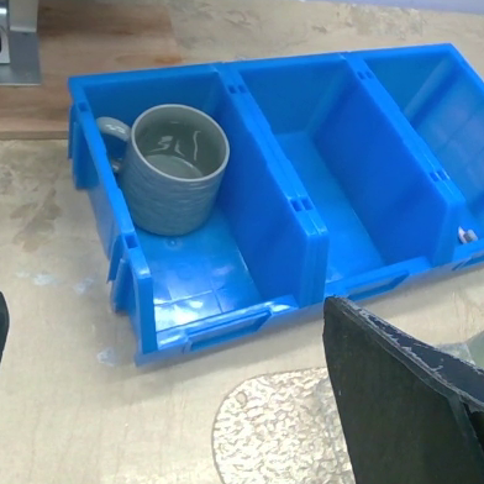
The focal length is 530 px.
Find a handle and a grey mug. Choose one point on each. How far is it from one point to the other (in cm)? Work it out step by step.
Handle: at (115, 124), depth ≈ 48.3 cm
Grey mug: at (177, 209), depth ≈ 48.5 cm
Difference in the image plane ≈ 9.5 cm
Depth difference = 48.5 - 48.3 = 0.2 cm
Straight-line distance = √(difference in the image plane² + depth difference²) = √(9.5² + 0.2²) = 9.5 cm
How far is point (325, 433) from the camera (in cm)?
45.1
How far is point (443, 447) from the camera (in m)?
0.079
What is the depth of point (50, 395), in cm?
42.1
